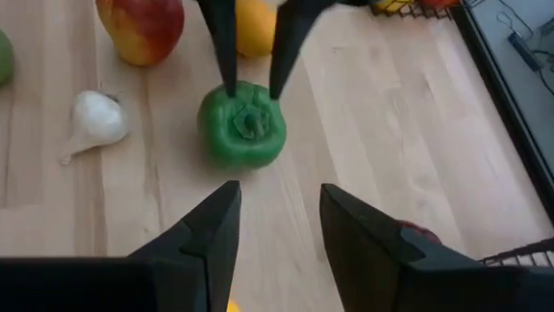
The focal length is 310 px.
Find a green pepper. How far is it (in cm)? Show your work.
Pixel: (242, 125)
Opposite edges: (203, 139), (281, 113)
Size in pixels = sqrt((281 - 203)**2 + (139 - 113)**2) = 82 px
Physical size ~ 7.0 cm
Distance = focal length * physical size / size in pixels = 310 * 7.0 / 82 = 26.5 cm
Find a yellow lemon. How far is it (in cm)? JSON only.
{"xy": [255, 13], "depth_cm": 32.4}
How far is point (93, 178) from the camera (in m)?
0.274
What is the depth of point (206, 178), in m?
0.302
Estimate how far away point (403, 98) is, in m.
0.413
